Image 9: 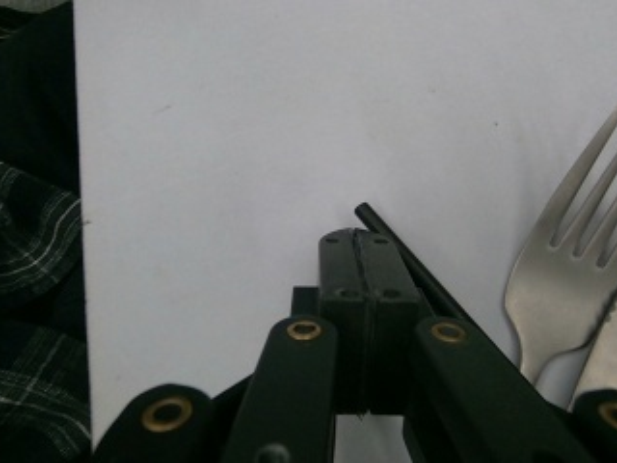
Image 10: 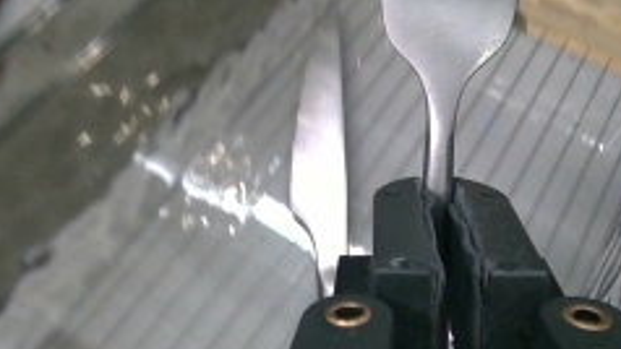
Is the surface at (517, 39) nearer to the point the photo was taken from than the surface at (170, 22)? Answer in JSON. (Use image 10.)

{"estimate": false}

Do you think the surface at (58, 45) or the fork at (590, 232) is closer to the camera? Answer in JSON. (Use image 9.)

{"estimate": "fork at (590, 232)"}

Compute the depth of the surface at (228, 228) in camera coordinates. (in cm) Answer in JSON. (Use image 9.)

{"estimate_cm": 12.5}

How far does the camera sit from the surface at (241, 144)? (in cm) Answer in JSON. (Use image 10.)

{"estimate_cm": 22.6}

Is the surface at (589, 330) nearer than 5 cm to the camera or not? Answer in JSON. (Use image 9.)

{"estimate": false}

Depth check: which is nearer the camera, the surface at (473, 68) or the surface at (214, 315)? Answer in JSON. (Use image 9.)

{"estimate": "surface at (214, 315)"}

